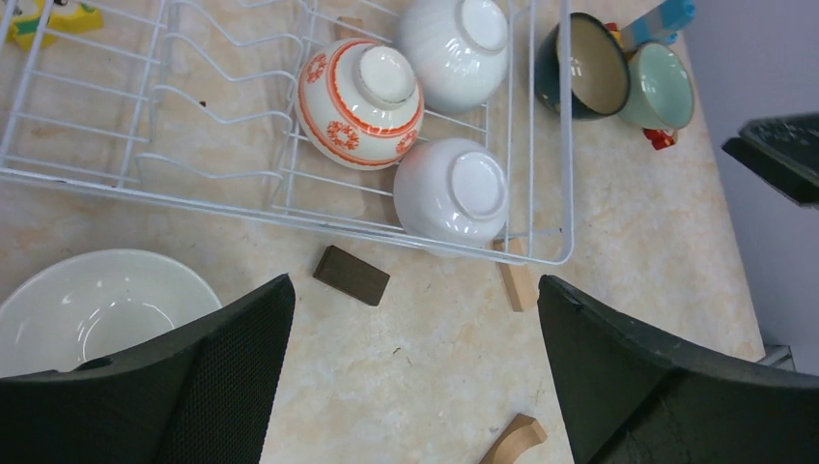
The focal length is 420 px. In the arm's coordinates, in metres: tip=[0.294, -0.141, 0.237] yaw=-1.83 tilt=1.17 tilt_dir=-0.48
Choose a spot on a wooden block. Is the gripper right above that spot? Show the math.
Wooden block: at (345, 273)
Where the gripper would land: (293, 314)
Error right in the picture ≈ 0.038 m
Error up in the picture ≈ 0.035 m
Picture right, in the arm's axes = (cos(yaw), sin(yaw)) = (cos(-1.83), sin(-1.83)) = (-0.256, -0.967)
Picture up, in the arm's axes = (-sin(yaw), cos(yaw)) = (0.967, -0.256)
Move = error right × picture right + error up × picture up = 0.038 × (-0.256, -0.967) + 0.035 × (0.967, -0.256) = (0.024, -0.046) m
Target = tip + move = (0.294, -0.141) + (0.024, -0.046) = (0.318, -0.187) m
Distance to move = √(0.024² + (-0.046)²) = 0.052 m
Lined up (within 0.02 m)? 0.052 ≥ 0.02, so no
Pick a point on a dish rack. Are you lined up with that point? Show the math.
Dish rack: at (149, 120)
Where the gripper would land: (293, 314)
Error right in the picture ≈ -0.119 m
Error up in the picture ≈ 0.141 m
Picture right, in the arm's axes = (cos(yaw), sin(yaw)) = (cos(-1.83), sin(-1.83)) = (-0.256, -0.967)
Picture up, in the arm's axes = (-sin(yaw), cos(yaw)) = (0.967, -0.256)
Move = error right × picture right + error up × picture up = -0.119 × (-0.256, -0.967) + 0.141 × (0.967, -0.256) = (0.167, 0.079) m
Target = tip + move = (0.294, -0.141) + (0.167, 0.079) = (0.461, -0.062) m
Distance to move = √(0.167² + 0.079²) = 0.185 m
Lined up (within 0.02 m)? 0.185 ≥ 0.02, so no
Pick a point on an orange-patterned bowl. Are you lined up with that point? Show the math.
Orange-patterned bowl: at (359, 105)
Where the gripper would land: (293, 314)
Error right in the picture ≈ 0.022 m
Error up in the picture ≈ 0.151 m
Picture right, in the arm's axes = (cos(yaw), sin(yaw)) = (cos(-1.83), sin(-1.83)) = (-0.256, -0.967)
Picture up, in the arm's axes = (-sin(yaw), cos(yaw)) = (0.967, -0.256)
Move = error right × picture right + error up × picture up = 0.022 × (-0.256, -0.967) + 0.151 × (0.967, -0.256) = (0.140, -0.060) m
Target = tip + move = (0.294, -0.141) + (0.140, -0.060) = (0.434, -0.201) m
Distance to move = √(0.140² + (-0.060)²) = 0.152 m
Lined up (within 0.02 m)? 0.152 ≥ 0.02, so no
